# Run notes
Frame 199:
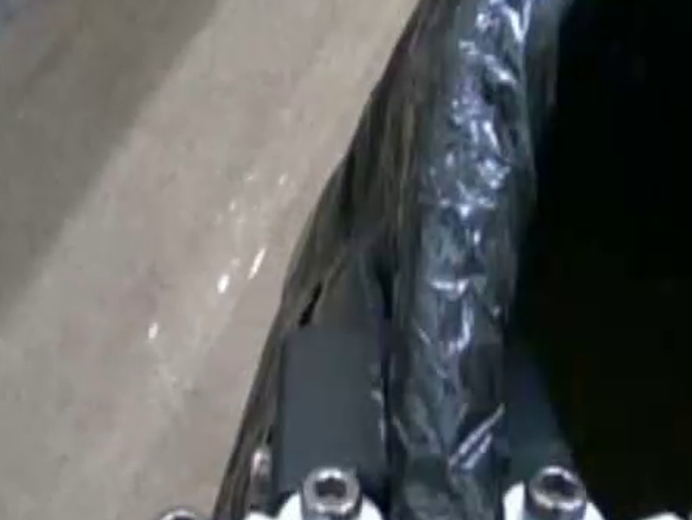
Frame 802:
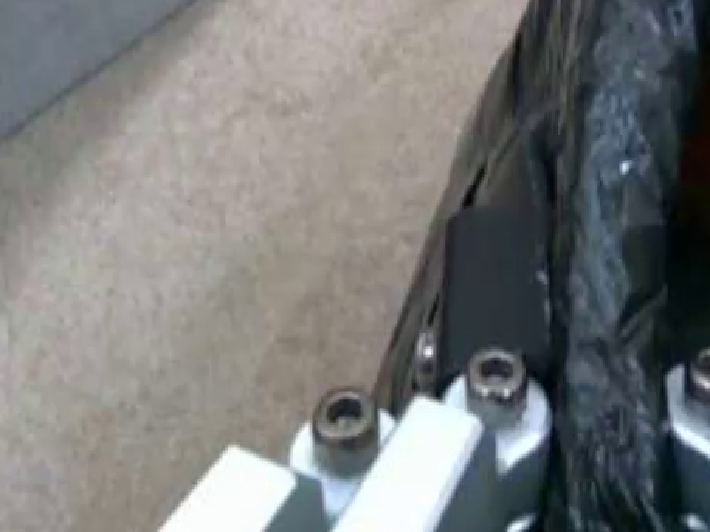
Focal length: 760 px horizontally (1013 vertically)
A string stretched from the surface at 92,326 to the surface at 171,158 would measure 9.0 cm.
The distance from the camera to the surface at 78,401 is 43.6 cm.
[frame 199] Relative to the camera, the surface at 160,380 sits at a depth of 51.7 cm.
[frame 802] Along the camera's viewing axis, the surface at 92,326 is 45.2 cm out.
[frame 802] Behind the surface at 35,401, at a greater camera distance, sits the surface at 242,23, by 9.5 cm.
